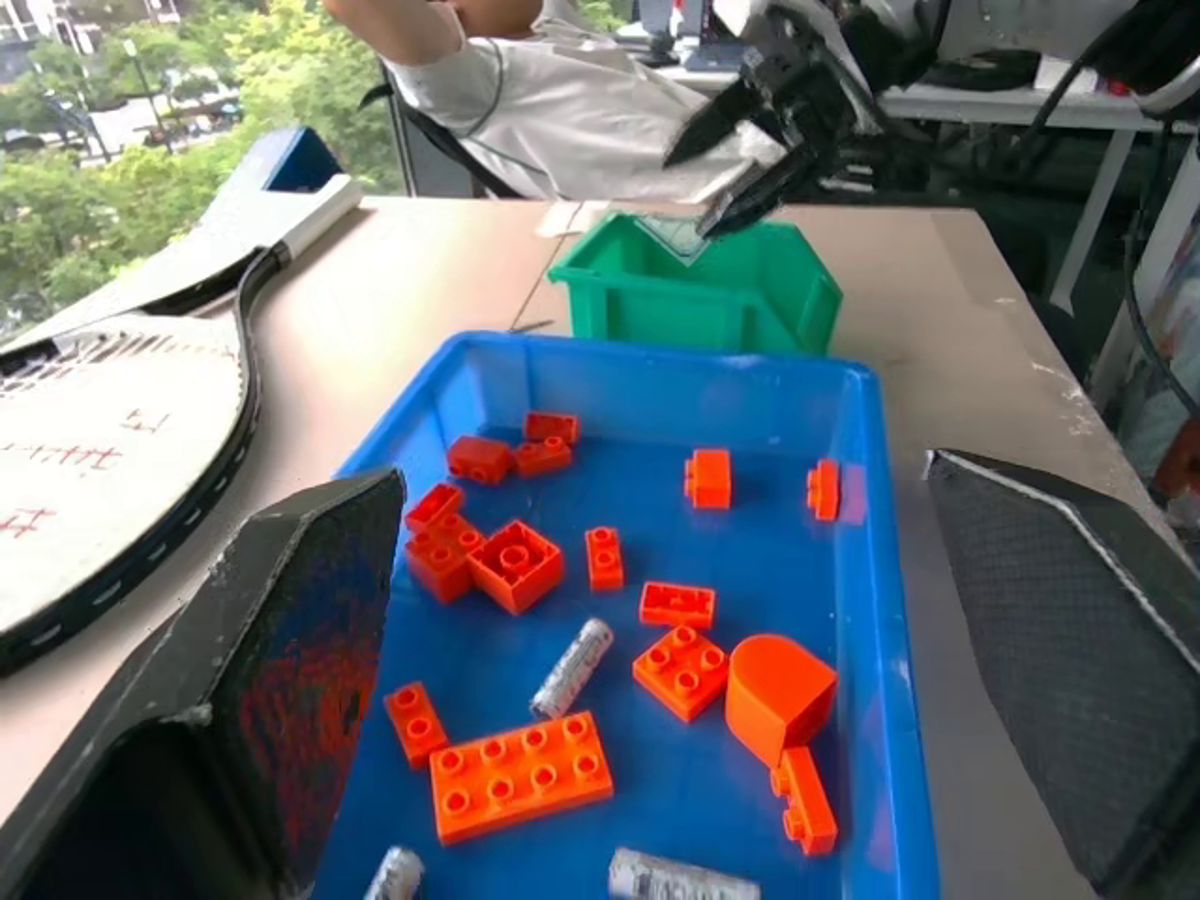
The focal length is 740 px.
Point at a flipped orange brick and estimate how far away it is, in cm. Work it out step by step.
Position in the image: (497, 782)
Edge pixels: (434, 800), (603, 751)
Size in the image = √((603 − 434)² + (800 − 751)²) = 176 px
Real size ≈ 5.9 cm
Depth = focal length × real size ÷ size in the image = 740 × 5.9 ÷ 176 = 24.8 cm
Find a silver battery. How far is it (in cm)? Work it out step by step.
Position in the image: (572, 670)
Edge pixels: (541, 717), (604, 623)
Size in the image = √((604 − 541)² + (717 − 623)²) = 113 px
Real size ≈ 4.4 cm
Depth = focal length × real size ÷ size in the image = 740 × 4.4 ÷ 113 = 28.8 cm
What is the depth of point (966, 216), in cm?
66.4
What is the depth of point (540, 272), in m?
0.604
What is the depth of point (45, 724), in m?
0.292
